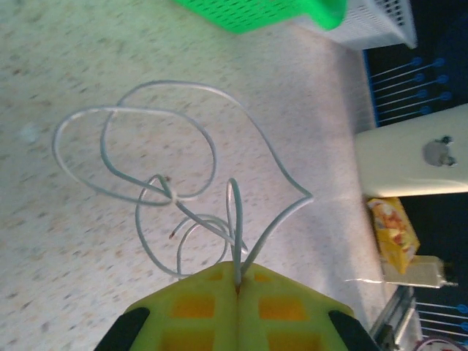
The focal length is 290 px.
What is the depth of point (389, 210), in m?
0.479
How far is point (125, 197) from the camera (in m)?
0.171
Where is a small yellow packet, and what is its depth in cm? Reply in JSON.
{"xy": [398, 243], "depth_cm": 47.1}
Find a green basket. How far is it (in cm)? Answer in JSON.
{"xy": [239, 16], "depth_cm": 23.6}
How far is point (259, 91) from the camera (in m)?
0.301
